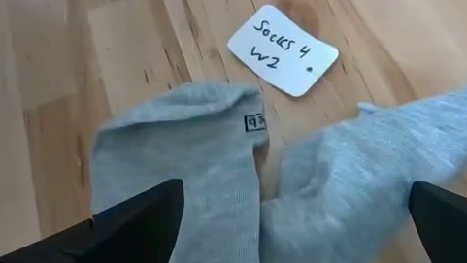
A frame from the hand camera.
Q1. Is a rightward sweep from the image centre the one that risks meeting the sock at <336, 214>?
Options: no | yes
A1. yes

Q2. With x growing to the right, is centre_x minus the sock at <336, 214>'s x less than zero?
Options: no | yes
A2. yes

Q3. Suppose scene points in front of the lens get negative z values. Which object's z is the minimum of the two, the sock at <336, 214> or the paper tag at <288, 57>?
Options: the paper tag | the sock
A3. the paper tag

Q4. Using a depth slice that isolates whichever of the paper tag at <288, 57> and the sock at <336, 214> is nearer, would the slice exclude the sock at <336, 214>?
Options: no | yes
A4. no

